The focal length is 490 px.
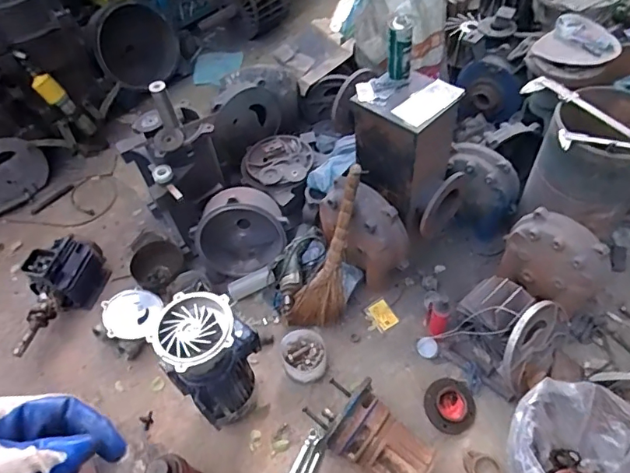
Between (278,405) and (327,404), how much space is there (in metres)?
0.155

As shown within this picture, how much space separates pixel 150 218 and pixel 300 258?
29.09 inches

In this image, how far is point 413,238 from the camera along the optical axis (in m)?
1.610

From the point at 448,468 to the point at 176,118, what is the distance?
1.400 m

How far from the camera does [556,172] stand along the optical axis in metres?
1.497

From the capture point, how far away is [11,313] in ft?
6.313

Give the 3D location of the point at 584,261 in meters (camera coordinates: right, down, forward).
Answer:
(0.781, 0.071, 1.431)

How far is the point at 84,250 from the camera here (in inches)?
72.34

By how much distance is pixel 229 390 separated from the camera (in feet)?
4.479

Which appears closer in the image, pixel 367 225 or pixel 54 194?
pixel 367 225

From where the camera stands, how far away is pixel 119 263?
1.914 meters

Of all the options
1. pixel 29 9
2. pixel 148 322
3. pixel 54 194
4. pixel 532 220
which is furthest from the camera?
pixel 54 194

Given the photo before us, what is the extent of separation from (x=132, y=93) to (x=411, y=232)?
1661 mm

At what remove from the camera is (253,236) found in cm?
188.9

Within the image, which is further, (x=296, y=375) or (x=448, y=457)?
(x=296, y=375)

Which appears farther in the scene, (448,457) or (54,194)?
(54,194)

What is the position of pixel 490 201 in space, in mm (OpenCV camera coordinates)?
(633, -125, 1782)

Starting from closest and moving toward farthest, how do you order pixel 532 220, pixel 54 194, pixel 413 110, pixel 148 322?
1. pixel 413 110
2. pixel 532 220
3. pixel 148 322
4. pixel 54 194

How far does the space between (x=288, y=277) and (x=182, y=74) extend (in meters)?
1.367

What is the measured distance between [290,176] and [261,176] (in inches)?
4.38

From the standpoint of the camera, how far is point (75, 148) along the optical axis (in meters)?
2.261

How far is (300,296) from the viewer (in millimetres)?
1647

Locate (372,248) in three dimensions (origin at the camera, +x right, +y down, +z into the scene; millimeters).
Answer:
(184, 38, 1566)
